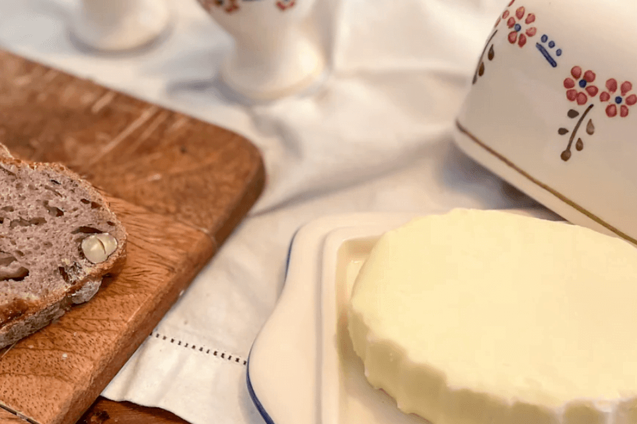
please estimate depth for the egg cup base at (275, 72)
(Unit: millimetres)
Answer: Depth: 387 millimetres.
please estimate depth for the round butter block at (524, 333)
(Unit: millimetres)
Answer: Depth: 284 millimetres.
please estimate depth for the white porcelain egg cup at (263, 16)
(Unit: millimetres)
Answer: Depth: 357 millimetres.
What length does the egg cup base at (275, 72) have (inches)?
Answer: My estimate is 1.5 inches.
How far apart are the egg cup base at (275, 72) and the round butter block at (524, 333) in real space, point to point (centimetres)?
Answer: Approximately 14.9 centimetres.
